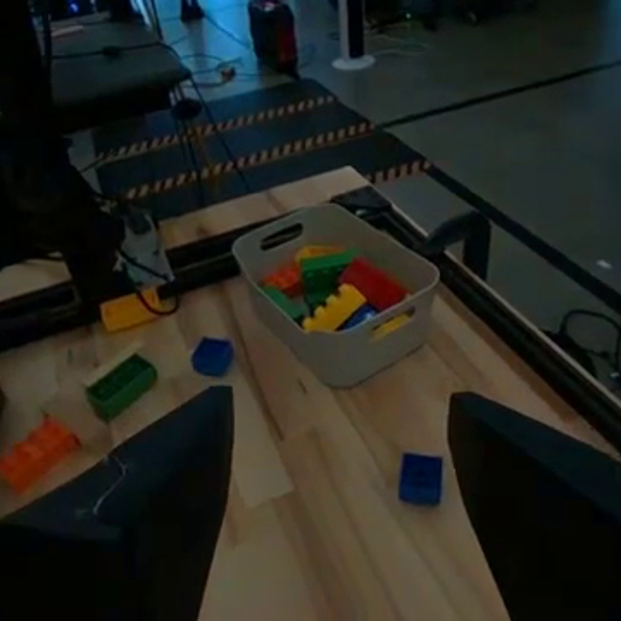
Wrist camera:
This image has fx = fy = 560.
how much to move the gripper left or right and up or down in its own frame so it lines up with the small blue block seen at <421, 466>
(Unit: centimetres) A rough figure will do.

It's 9 centimetres to the right and 21 centimetres down.

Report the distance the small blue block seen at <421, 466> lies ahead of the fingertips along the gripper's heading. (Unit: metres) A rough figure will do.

Estimated 0.27 metres.

